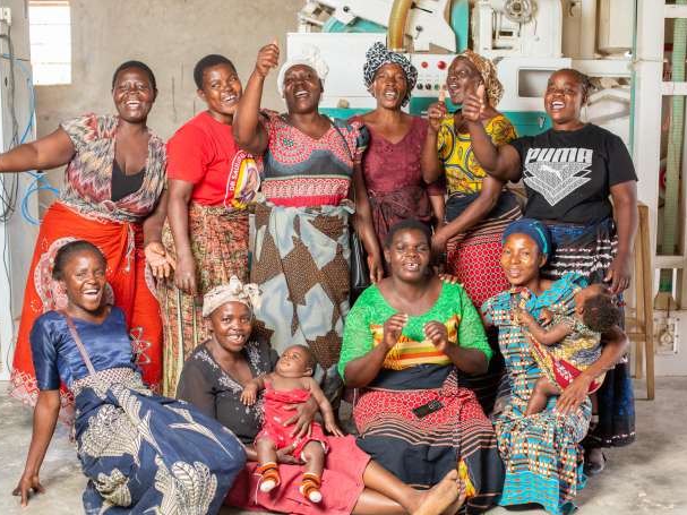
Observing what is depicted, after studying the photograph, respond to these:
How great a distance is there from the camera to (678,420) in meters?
4.97

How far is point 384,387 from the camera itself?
3884 mm

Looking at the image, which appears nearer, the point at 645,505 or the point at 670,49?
the point at 645,505

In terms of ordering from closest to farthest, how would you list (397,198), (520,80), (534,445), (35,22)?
(534,445), (397,198), (520,80), (35,22)

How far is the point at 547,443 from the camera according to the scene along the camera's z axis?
3618 millimetres

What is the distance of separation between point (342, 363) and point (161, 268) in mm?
907

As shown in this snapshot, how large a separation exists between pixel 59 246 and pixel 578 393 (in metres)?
2.29

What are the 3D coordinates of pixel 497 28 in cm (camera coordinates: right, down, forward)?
(91, -136, 561)

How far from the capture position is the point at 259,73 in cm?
367

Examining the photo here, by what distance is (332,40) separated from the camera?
550cm

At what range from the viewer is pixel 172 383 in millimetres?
4262

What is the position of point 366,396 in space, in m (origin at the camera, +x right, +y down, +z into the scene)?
(0.09, 0.58, 3.90)

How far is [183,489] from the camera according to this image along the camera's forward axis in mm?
3296

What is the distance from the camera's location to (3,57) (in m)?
5.56

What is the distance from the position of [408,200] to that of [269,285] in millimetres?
758

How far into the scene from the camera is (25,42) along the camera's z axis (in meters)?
5.88

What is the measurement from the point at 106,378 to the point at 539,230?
6.07 ft

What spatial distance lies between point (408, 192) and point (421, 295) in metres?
0.63

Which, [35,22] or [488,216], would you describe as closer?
[488,216]

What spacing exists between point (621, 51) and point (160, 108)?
444cm

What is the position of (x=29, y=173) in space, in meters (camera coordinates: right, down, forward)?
(-1.95, -0.52, 5.87)

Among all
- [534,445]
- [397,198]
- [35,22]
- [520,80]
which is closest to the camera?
[534,445]

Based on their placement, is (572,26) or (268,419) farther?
(572,26)
